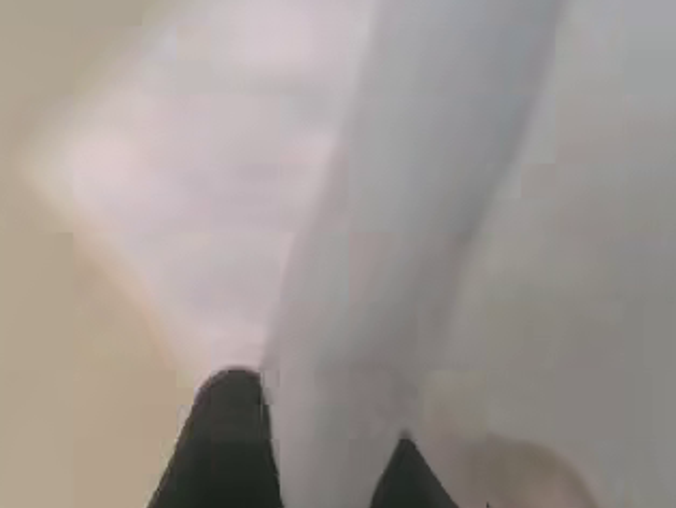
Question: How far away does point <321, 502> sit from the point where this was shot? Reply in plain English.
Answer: It's roughly 0.068 metres from the lens.

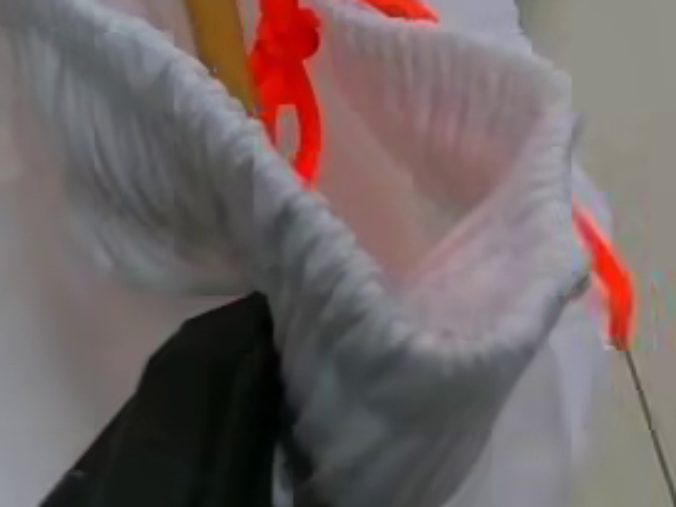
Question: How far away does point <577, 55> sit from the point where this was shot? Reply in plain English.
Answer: It's roughly 0.348 metres from the lens.

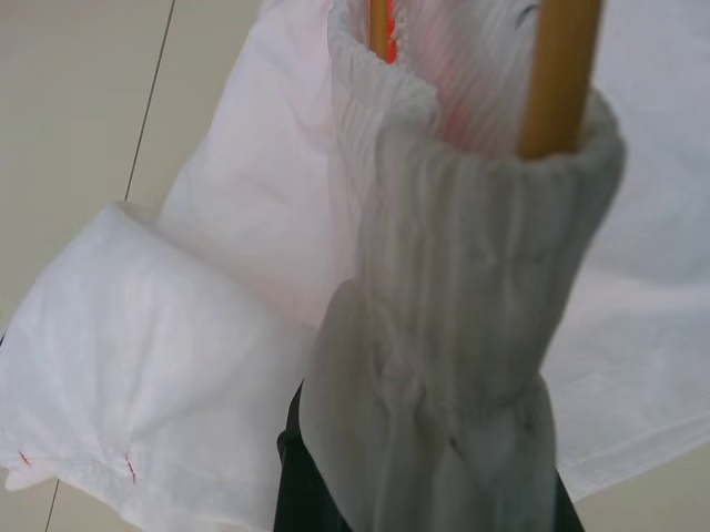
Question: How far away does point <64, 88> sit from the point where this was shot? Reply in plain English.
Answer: It's roughly 0.303 metres from the lens.

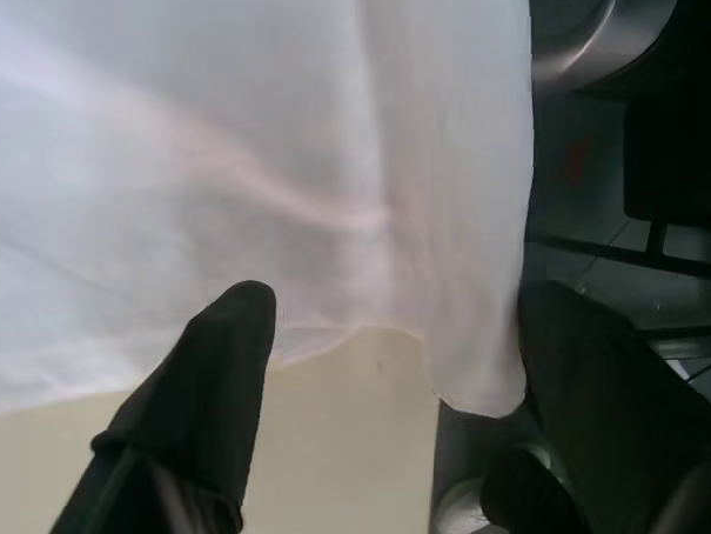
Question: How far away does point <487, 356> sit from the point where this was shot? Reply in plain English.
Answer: It's roughly 0.096 metres from the lens.

